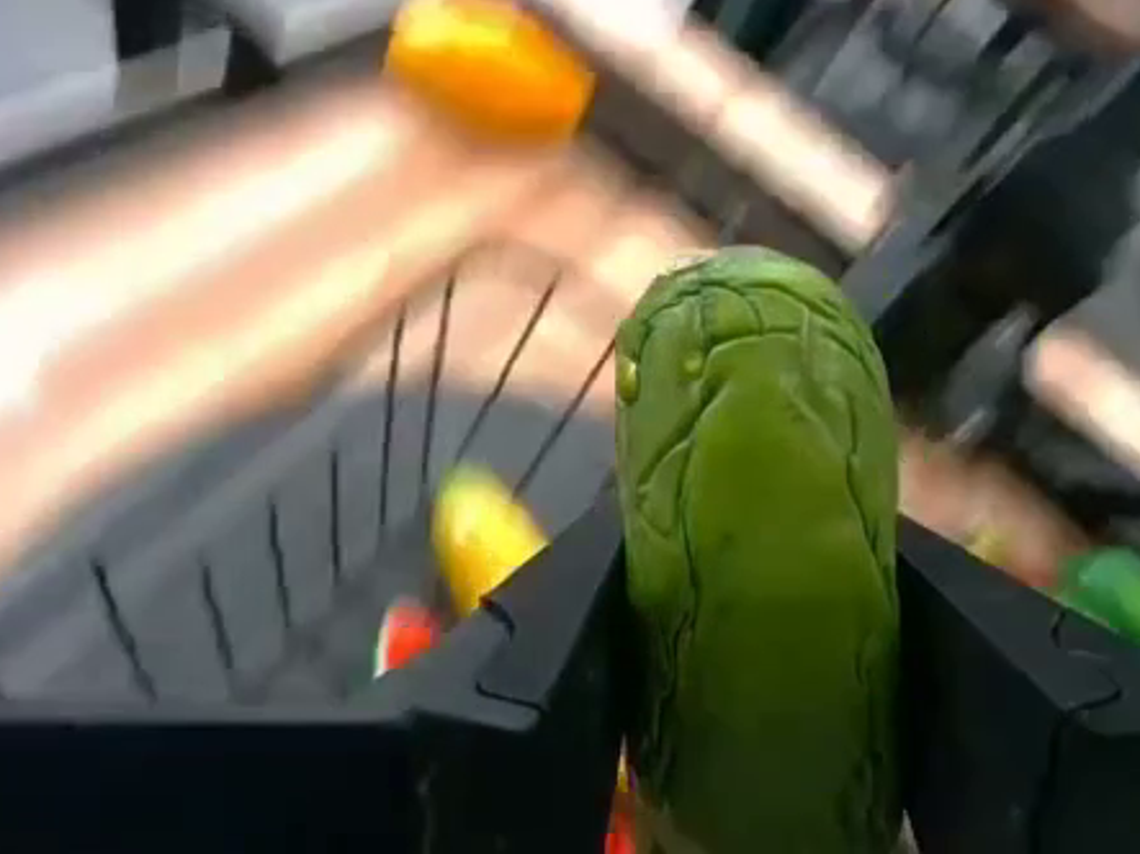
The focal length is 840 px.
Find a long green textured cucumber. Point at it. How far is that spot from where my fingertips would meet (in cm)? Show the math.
Where the fingertips would meet: pixel (759, 543), depth: about 11.0 cm
Long green textured cucumber: pixel (760, 533), depth: about 7.9 cm
Ahead = object depth - fingertip depth = 7.9 - 11.0 = -3.1 cm
Right of the fingertips: about -0.3 cm
Down from the fingertips: about -0.6 cm
Straight-line distance = sqrt(ahead^2 + right^2 + down^2) = sqrt((-3.1)^2 + (-0.3)^2 + (-0.6)^2) = 3.2 cm
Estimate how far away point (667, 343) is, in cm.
8.3
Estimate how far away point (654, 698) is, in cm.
8.4
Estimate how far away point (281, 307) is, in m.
0.381
